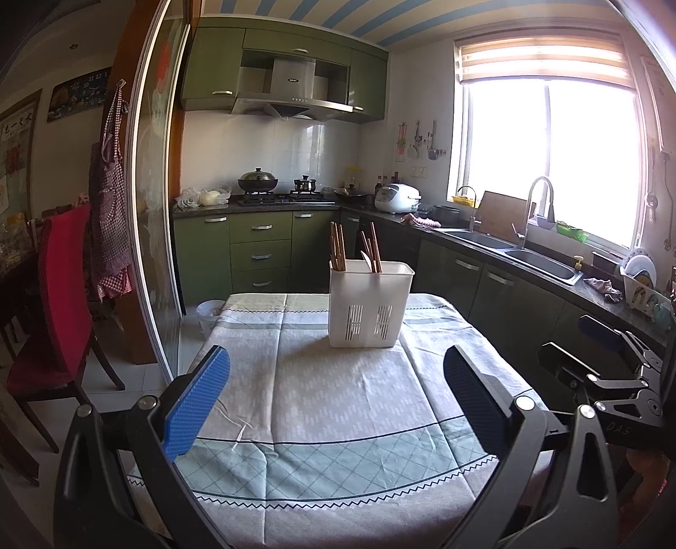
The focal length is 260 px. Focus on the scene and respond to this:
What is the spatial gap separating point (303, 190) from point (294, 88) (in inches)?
35.26

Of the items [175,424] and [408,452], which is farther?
[408,452]

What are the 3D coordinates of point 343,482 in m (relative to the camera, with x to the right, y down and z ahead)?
(0.008, 0.235, 0.229)

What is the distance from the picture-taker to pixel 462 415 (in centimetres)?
32.0

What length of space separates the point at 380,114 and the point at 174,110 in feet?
5.66

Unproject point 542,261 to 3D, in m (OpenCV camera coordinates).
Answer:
(1.042, -0.077, 1.012)

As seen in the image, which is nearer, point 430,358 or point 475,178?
point 430,358

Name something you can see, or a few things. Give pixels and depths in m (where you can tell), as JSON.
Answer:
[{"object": "white slotted utensil holder", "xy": [369, 304], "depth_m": 0.442}, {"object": "double sink", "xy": [507, 249]}, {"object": "red chair", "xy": [63, 304]}, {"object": "small bin", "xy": [209, 316]}, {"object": "white spoon", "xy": [367, 259], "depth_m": 0.466}]

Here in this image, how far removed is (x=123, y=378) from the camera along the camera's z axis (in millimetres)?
1025

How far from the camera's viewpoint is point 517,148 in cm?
123.2

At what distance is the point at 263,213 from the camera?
68.55 inches

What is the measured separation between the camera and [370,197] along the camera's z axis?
2147mm

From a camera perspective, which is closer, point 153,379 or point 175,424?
point 175,424

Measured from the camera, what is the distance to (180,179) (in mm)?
1792

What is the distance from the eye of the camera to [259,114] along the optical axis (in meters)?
1.90

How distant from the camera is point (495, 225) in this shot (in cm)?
133.0

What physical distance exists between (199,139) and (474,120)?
218.2 centimetres

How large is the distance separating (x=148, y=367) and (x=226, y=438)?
4.456ft
